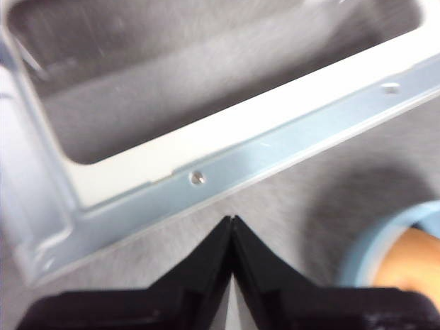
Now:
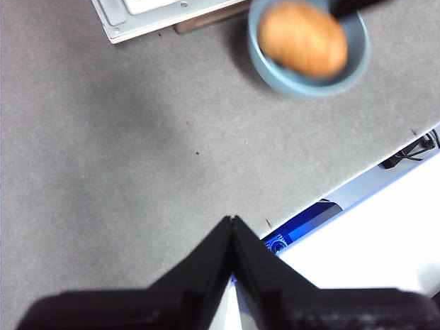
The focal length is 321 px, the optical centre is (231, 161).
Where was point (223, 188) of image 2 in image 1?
out of view
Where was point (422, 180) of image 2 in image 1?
out of view
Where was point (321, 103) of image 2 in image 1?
hidden
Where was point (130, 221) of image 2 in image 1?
out of view
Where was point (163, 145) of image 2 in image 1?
out of view
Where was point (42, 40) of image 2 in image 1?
out of view
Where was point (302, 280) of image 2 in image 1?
on the gripper
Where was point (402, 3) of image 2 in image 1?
out of view
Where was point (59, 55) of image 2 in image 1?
out of view
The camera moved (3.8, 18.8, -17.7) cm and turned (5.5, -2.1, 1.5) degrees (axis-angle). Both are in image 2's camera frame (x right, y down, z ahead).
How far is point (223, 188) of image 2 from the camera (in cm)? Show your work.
Same point in image 1: out of view, so can't triangulate
Depth by eye ≈ 35.1 cm
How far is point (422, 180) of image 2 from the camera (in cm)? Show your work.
Same point in image 1: out of view, so can't triangulate
Depth by eye ≈ 39.0 cm
